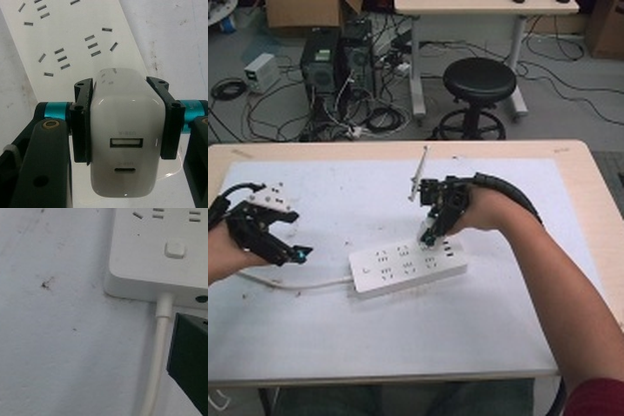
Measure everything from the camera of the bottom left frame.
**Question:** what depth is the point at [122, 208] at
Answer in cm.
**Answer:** 21.1 cm

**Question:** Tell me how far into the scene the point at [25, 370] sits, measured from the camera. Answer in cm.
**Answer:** 18.6 cm

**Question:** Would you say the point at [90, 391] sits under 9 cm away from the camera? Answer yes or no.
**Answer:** No

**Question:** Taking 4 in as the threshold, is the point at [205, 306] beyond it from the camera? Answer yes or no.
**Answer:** Yes

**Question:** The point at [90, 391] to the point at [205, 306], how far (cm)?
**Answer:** 10.2 cm

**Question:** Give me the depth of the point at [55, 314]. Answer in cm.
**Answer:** 20.5 cm

